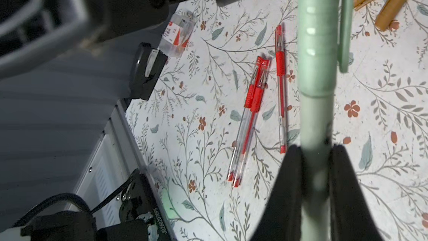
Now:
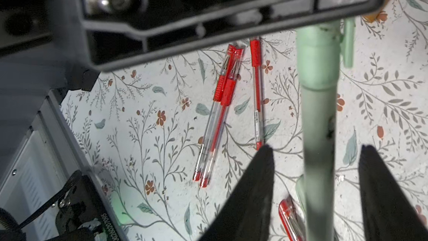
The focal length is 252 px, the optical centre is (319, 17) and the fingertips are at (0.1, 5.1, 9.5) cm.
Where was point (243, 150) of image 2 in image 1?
[269, 154]
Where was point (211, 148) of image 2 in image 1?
[242, 151]
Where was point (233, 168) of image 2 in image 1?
[261, 170]
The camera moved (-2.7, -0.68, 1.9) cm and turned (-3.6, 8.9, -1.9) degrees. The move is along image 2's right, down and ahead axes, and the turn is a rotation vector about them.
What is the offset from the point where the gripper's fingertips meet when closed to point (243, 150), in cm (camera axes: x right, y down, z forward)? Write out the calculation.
Match in image 1: (269, 154)
Lens distortion: small
Without the rotation = (269, 154) rotated by (3.6, -8.9, 1.9) degrees = (225, 137)
Shift in x = 225 - 243 = -18 px
Pixels from centre = 225 - 319 = -94 px
Depth = (focal length * move right - pixels from centre * move ahead) / shift = (252 * (-2.7) - (-94) * 1.9) / (-18) = (-680.4 - (-178.6)) / (-18) = -501.8 / (-18) = 27.9 cm
Right of the camera ~ -8.4 cm
Down from the camera ~ 13.7 cm
Offset = (right, down, depth) - fingertips = (-8.4, 13.7, 27.9) - (0.1, 5.1, 9.5) = (-8.5, 8.6, 18.4) cm
Would closing now pinch that exact spot? no
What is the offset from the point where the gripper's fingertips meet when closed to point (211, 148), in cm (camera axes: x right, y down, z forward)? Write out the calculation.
Match in image 1: (242, 151)
Lens distortion: small
Without the rotation = (242, 151) rotated by (3.6, -8.9, 1.9) degrees = (196, 136)
Shift in x = 196 - 211 = -15 px
Pixels from centre = 196 - 319 = -123 px
Depth = (focal length * move right - pixels from centre * move ahead) / shift = (252 * (-2.7) - (-123) * 1.9) / (-15) = (-680.4 - (-233.7)) / (-15) = -446.7 / (-15) = 29.8 cm
Right of the camera ~ -12.7 cm
Down from the camera ~ 14.4 cm
Offset = (right, down, depth) - fingertips = (-12.7, 14.4, 29.8) - (0.1, 5.1, 9.5) = (-12.8, 9.3, 20.3) cm
Would closing now pinch that exact spot? no
